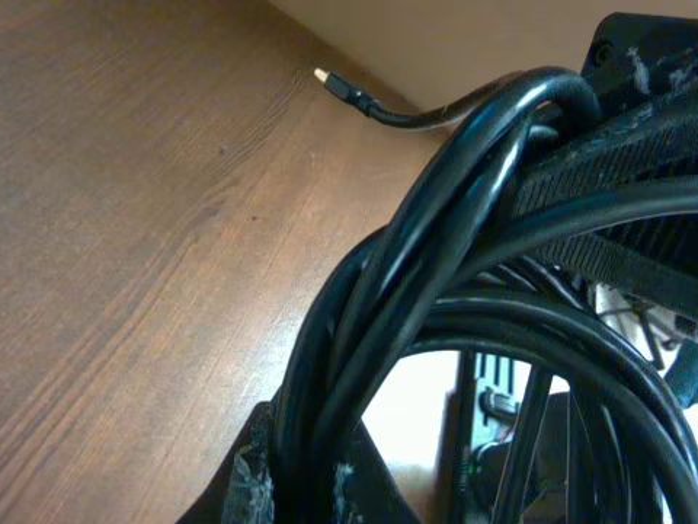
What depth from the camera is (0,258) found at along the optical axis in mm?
341

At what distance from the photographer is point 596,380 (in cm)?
10.0

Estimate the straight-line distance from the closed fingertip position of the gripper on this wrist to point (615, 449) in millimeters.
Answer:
71

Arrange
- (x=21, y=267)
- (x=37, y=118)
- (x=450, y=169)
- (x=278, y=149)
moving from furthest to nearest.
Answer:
(x=278, y=149)
(x=37, y=118)
(x=21, y=267)
(x=450, y=169)

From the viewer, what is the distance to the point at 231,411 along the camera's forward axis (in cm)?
37.8

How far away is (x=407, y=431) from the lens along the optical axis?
0.46 m

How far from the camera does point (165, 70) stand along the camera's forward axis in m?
0.54

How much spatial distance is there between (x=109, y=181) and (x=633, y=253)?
0.43 m

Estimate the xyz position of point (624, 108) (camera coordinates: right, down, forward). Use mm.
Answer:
(59, -33, 105)

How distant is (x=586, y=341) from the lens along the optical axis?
100 millimetres

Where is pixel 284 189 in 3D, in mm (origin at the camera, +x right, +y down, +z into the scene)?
(-75, -83, 539)

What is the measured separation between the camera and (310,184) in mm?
567

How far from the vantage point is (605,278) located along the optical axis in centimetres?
11.6

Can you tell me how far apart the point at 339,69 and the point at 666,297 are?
27.60 inches

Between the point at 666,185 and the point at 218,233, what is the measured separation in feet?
1.37

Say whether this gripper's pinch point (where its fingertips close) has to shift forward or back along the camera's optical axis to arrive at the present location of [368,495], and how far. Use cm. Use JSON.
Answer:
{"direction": "back", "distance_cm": 3.4}

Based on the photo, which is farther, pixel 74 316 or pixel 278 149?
pixel 278 149

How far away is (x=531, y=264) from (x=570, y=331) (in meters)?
0.02

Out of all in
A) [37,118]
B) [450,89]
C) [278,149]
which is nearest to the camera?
[37,118]

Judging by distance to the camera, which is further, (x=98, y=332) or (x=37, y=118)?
(x=37, y=118)

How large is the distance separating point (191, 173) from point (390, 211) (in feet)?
0.85

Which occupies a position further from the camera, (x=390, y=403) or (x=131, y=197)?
(x=390, y=403)

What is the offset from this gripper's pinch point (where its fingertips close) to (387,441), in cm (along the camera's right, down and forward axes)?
(4.3, 13.3, 34.7)

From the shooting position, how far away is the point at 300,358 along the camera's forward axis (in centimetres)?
8.5

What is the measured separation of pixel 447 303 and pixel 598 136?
0.04 metres

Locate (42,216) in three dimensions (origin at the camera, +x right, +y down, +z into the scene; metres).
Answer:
(-0.256, -0.038, 0.376)

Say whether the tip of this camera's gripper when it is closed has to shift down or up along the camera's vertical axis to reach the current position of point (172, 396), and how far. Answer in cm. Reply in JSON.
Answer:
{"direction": "down", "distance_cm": 7.1}
